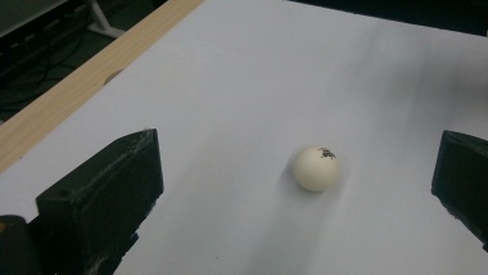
1. Does the ball at pixel <315, 167> fit in 2 inches of space side to side?
yes
